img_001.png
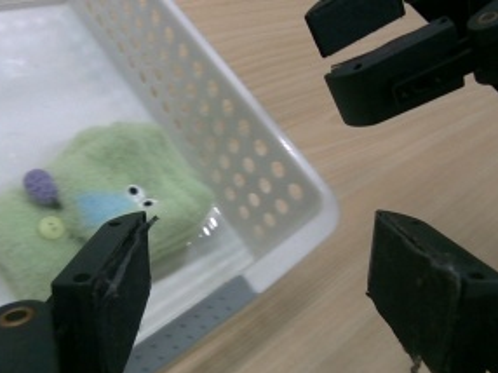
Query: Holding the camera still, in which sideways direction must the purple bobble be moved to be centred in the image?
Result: right
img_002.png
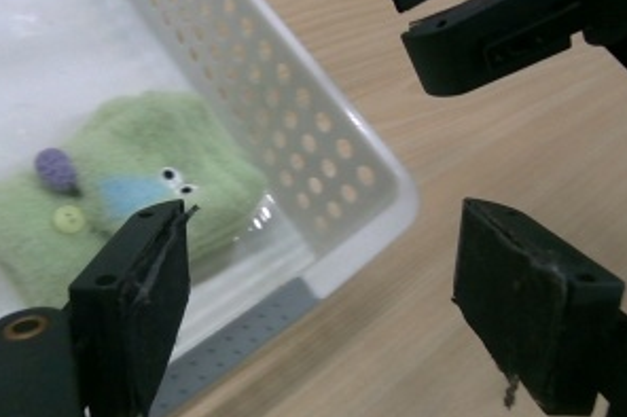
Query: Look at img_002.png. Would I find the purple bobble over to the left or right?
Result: left
